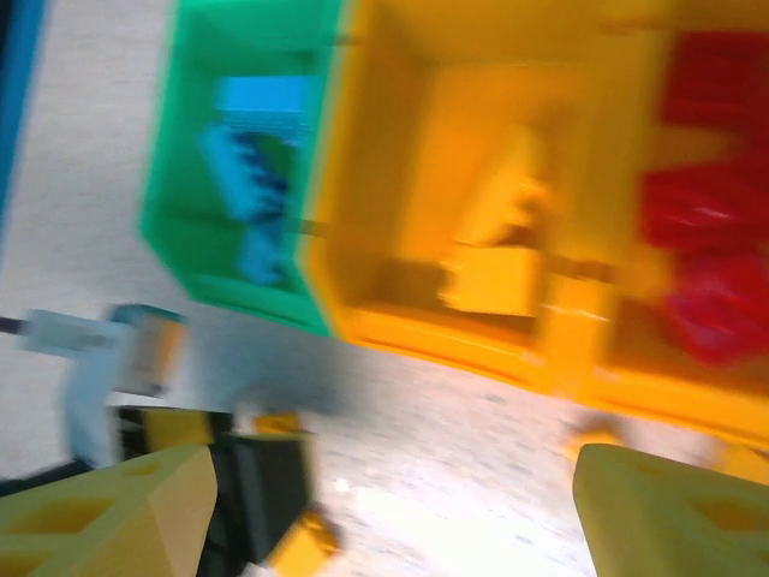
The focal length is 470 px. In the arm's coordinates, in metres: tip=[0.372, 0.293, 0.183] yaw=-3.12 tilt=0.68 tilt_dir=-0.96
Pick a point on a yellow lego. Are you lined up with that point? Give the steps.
Yellow lego: at (495, 279)
Where the gripper would land, going straight down: (516, 390)
Gap right in the picture ≈ -0.007 m
Gap up in the picture ≈ 0.052 m
Picture right, in the arm's axes = (cos(yaw), sin(yaw)) = (cos(-3.12), sin(-3.12)) = (-1.000, -0.022)
Picture up, in the arm's axes = (-sin(yaw), cos(yaw)) = (0.022, -1.000)
Move = gap right · picture right + gap up · picture up = -0.007 · (-1.000, -0.022) + 0.052 · (0.022, -1.000) = (0.008, -0.052) m
Goal = tip + move = (0.372, 0.293) + (0.008, -0.052) = (0.380, 0.241) m
Length of the move = √(0.008² + (-0.052)²) = 0.053 m
Lined up (within 0.02 m)? 0.053 ≥ 0.02, so no
